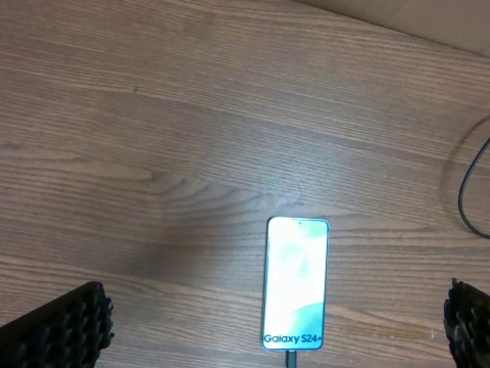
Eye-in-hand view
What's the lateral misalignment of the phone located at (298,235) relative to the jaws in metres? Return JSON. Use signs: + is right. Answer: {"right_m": 0.037}
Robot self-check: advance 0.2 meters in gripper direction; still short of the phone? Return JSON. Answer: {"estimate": true}
